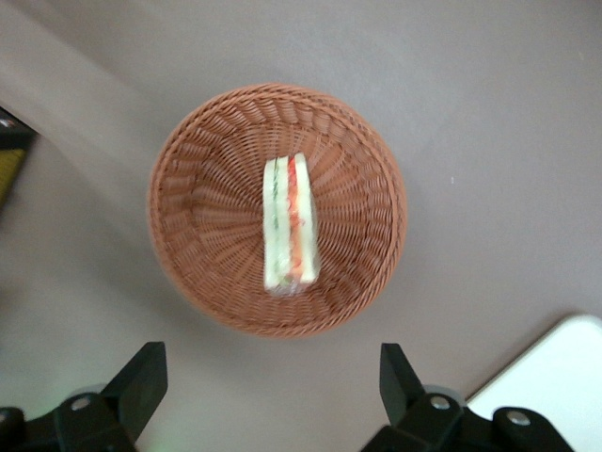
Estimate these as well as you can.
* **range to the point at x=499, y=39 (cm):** 39.2
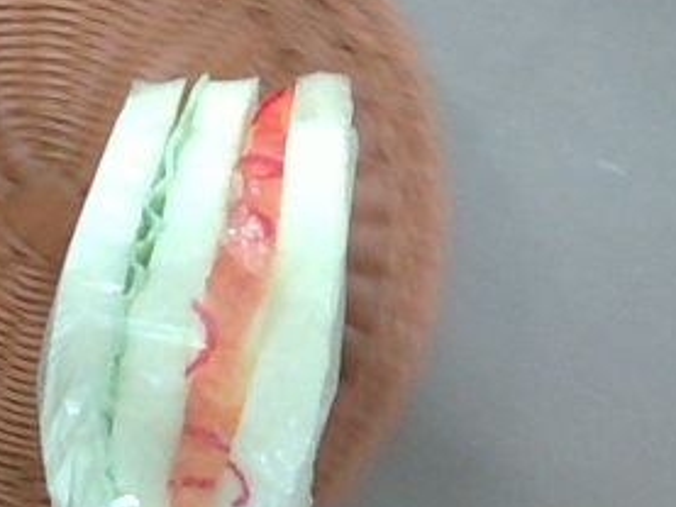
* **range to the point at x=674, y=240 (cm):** 37.4
